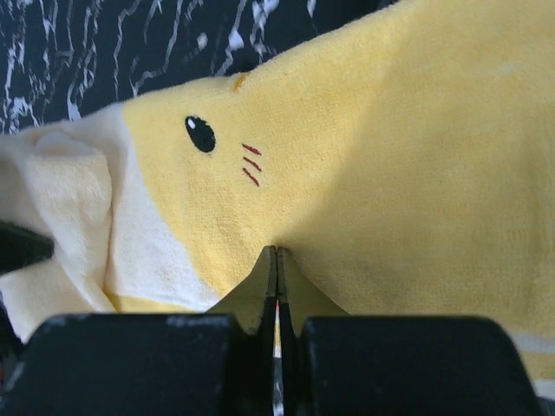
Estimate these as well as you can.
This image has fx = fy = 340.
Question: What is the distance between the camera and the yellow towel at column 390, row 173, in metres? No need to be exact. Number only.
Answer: 0.12

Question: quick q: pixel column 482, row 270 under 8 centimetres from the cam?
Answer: no

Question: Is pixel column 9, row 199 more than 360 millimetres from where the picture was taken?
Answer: no

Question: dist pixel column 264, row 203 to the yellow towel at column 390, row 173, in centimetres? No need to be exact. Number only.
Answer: 5

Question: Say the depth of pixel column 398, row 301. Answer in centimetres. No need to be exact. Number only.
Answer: 12

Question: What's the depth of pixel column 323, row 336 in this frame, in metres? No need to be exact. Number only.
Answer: 0.03

